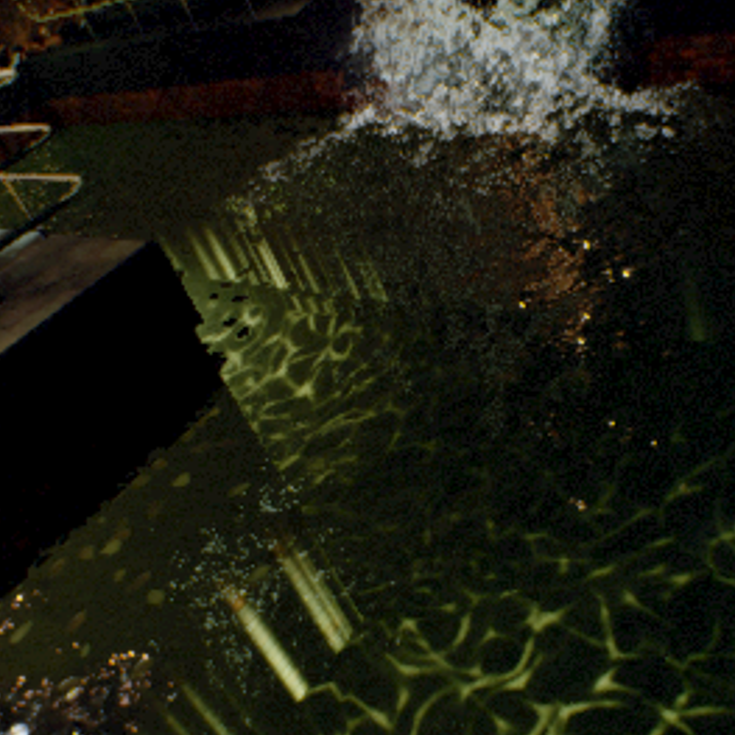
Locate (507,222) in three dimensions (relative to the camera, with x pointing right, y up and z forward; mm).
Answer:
(1767, 1767, 11080)

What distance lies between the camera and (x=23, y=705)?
6.20 m

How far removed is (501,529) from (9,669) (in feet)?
18.3

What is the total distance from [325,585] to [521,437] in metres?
3.82

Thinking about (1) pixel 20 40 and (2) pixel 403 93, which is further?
(1) pixel 20 40

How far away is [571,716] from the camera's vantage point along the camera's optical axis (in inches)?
309

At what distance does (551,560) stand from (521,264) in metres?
3.95

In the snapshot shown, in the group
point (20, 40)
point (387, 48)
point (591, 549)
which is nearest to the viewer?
point (591, 549)

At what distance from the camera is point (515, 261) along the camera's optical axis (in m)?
11.3

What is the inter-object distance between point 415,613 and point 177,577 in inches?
111

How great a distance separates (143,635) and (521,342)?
6653 millimetres

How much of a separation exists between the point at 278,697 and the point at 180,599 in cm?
160

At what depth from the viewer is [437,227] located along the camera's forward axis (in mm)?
11729

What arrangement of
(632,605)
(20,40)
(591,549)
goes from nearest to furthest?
(632,605), (591,549), (20,40)

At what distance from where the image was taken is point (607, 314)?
11.0 meters

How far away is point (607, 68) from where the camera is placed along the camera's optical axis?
342 inches

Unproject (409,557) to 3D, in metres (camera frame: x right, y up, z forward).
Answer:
(0.50, -2.14, 9.84)

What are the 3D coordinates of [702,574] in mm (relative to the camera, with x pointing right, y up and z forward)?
(3328, -2056, 8554)

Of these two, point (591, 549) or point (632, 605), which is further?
point (591, 549)

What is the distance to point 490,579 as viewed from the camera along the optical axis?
927 cm

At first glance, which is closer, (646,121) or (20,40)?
(646,121)

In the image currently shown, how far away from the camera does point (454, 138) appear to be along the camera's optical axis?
10.6 meters

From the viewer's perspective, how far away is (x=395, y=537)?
10387 millimetres
